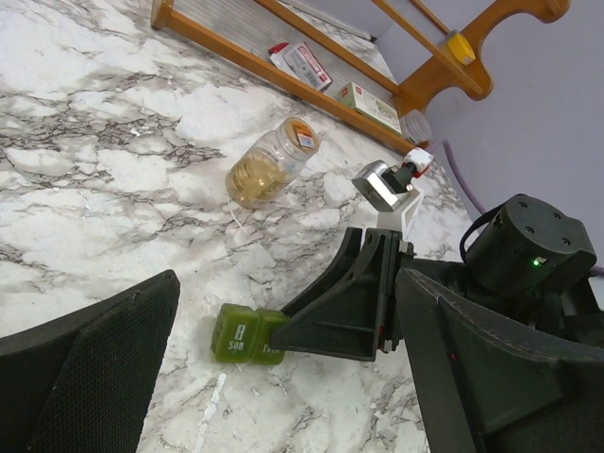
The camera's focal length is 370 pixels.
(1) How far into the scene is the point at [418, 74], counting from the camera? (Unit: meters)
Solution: 0.714
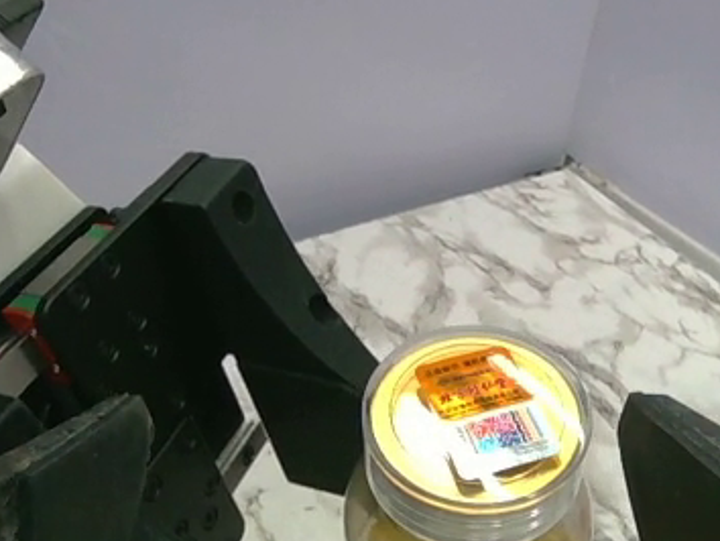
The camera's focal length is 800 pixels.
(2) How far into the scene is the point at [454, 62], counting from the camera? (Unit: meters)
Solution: 0.794
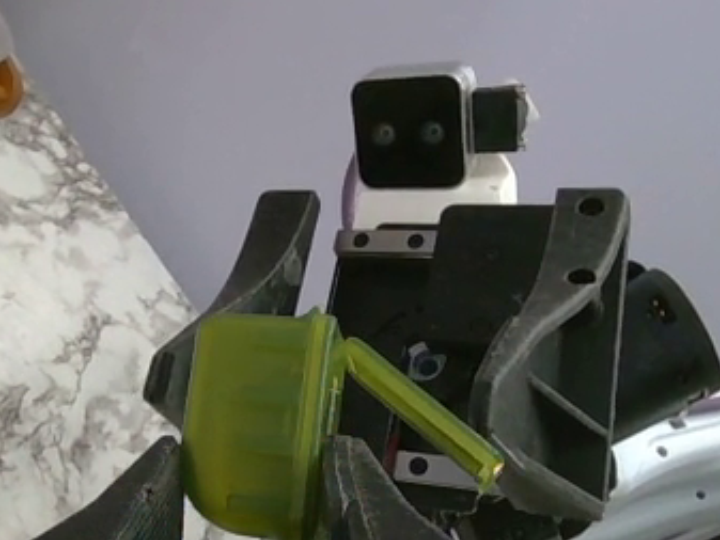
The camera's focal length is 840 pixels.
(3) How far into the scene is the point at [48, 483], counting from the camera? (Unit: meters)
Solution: 0.440
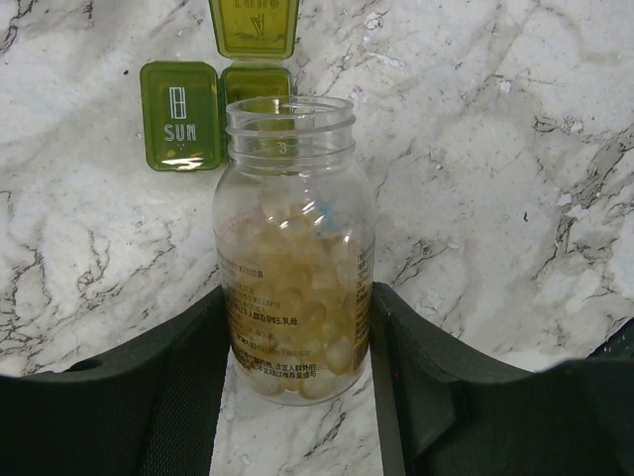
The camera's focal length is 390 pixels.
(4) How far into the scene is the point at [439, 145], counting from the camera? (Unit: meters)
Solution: 0.189
